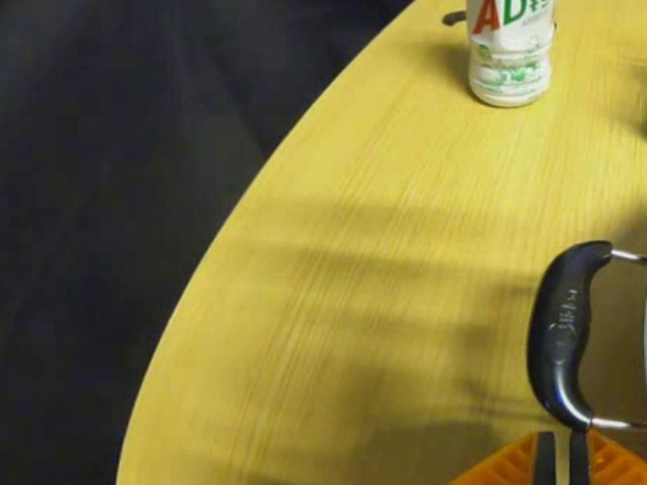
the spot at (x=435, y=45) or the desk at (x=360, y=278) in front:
desk at (x=360, y=278)
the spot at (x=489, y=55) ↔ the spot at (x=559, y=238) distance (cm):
15
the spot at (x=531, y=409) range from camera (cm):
18
